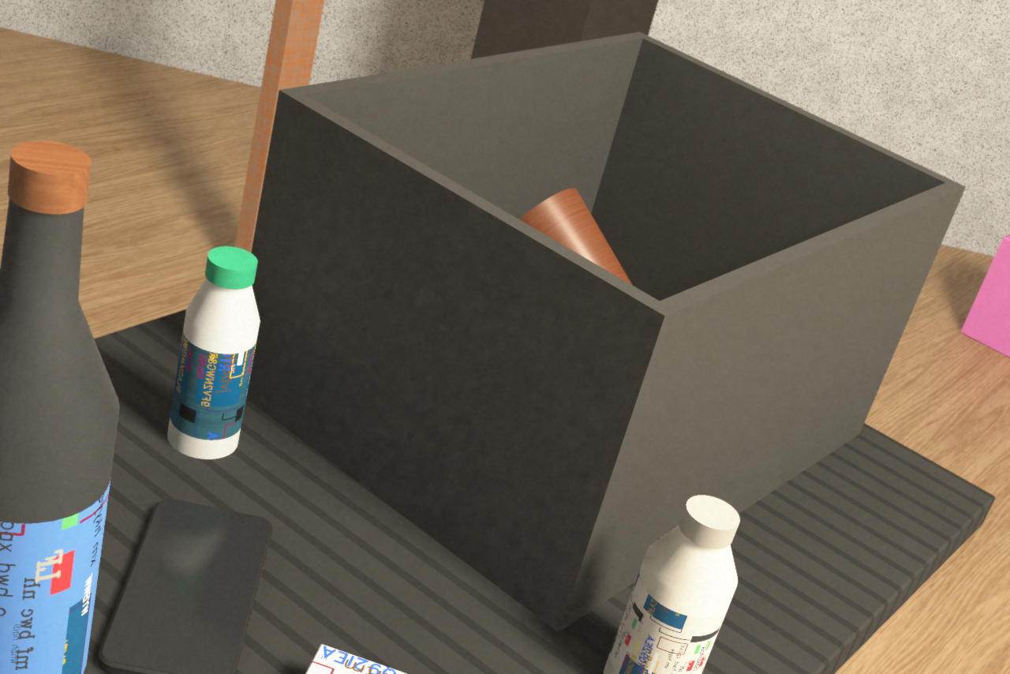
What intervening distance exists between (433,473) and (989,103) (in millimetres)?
2924

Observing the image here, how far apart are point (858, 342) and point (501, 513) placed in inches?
12.73

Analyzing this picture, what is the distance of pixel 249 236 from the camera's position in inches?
102.44

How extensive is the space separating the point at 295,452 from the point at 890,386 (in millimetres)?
2163

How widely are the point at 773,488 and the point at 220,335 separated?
1.377 feet

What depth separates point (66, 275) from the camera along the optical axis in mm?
583

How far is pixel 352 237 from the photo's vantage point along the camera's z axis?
2.931 ft

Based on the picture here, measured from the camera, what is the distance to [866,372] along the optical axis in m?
1.09

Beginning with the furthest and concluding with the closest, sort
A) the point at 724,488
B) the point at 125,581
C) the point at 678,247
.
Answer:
the point at 678,247 → the point at 724,488 → the point at 125,581

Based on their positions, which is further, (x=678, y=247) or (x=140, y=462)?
(x=678, y=247)

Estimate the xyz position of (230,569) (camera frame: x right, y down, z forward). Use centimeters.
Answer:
(-15.6, 13.3, 83.2)

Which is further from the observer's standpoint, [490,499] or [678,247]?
[678,247]

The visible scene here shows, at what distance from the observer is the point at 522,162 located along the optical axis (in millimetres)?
1136

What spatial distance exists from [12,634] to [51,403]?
117 mm

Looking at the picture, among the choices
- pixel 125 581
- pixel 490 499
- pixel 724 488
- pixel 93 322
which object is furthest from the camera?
pixel 93 322

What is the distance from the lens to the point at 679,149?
1.19 meters

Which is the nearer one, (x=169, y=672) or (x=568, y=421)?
(x=169, y=672)

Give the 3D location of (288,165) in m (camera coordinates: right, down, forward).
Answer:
(-0.136, -0.108, 0.914)

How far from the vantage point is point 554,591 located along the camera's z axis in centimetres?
85.9

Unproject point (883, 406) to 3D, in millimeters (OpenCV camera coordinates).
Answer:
(737, 134, 2840)

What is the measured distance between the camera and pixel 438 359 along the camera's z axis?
2.863 ft

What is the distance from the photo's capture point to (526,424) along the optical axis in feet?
2.76

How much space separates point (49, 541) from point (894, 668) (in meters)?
1.74
